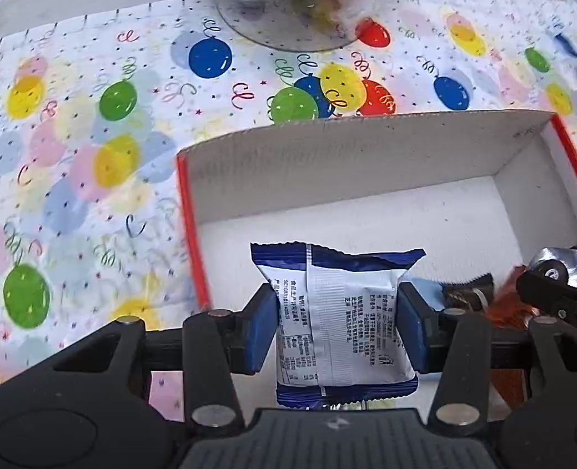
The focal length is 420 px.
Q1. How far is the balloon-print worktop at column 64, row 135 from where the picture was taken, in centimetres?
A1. 33.3cm

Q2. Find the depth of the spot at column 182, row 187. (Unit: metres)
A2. 0.215m

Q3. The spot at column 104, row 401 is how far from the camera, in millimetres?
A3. 65mm

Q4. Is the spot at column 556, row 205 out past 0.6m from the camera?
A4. nope

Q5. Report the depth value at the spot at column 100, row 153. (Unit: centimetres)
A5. 33.1cm

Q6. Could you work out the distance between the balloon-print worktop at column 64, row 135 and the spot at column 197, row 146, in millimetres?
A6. 195mm

